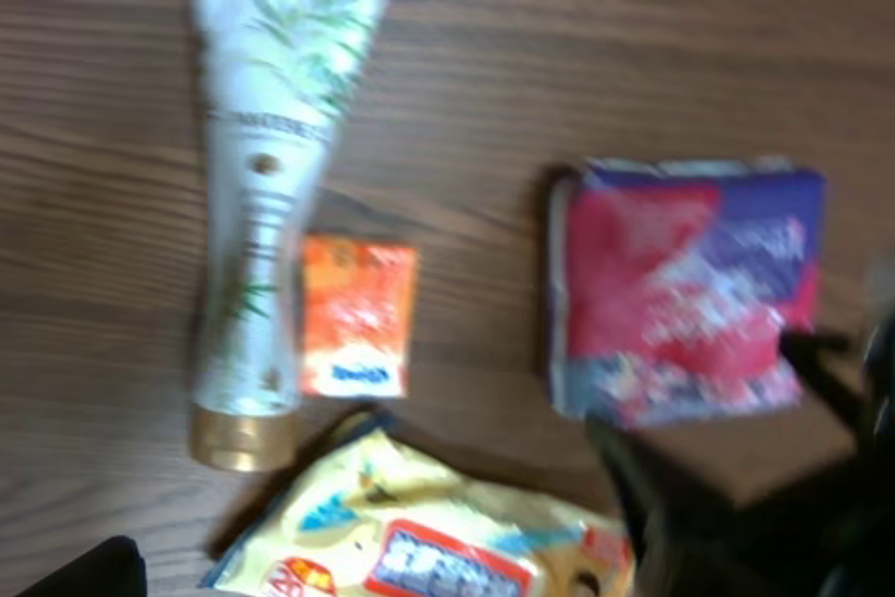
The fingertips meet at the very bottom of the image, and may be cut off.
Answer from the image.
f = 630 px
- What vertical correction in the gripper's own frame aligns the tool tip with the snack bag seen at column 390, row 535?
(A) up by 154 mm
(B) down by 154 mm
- B
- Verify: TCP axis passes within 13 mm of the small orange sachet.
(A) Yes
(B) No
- B
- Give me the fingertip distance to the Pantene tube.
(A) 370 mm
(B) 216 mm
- B
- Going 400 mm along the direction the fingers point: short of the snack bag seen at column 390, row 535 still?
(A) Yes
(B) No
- B
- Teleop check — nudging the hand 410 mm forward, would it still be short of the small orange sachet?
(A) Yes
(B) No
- B
